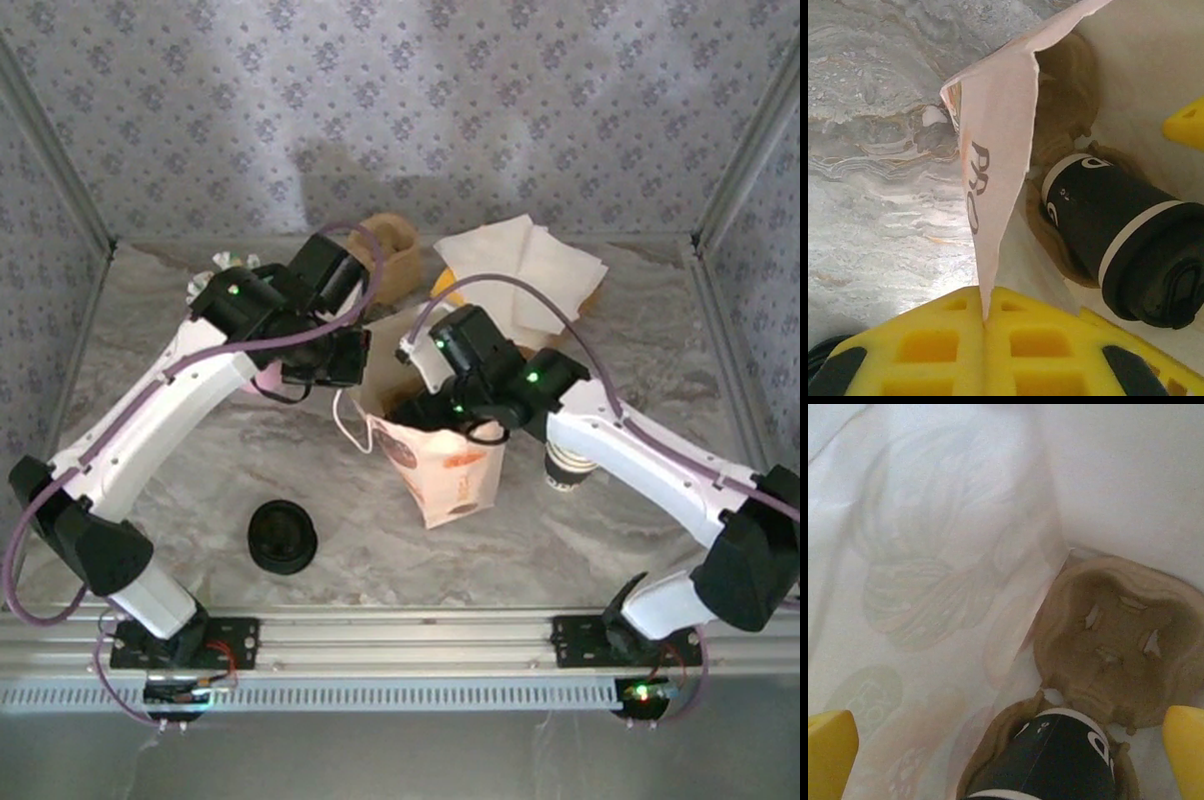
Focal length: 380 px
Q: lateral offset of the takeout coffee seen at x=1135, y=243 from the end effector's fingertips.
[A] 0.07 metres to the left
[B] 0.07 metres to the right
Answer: B
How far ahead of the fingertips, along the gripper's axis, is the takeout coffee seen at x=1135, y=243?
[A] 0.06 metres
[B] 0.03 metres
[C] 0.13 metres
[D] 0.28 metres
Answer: A
